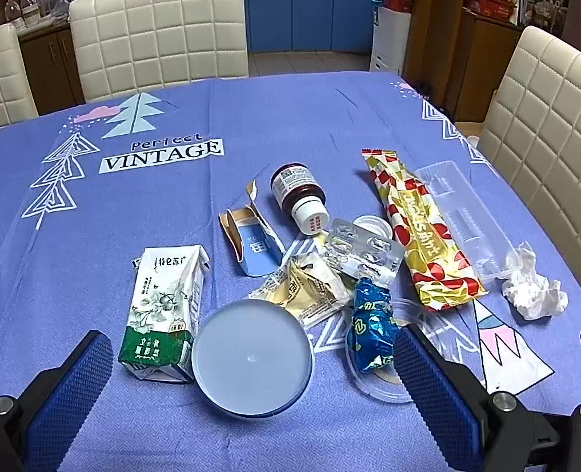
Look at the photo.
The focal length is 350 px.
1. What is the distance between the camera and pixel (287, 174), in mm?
343 mm
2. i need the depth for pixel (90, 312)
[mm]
272 mm
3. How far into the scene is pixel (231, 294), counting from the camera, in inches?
11.7 in
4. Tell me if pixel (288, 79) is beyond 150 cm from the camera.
nope
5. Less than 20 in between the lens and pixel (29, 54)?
nope
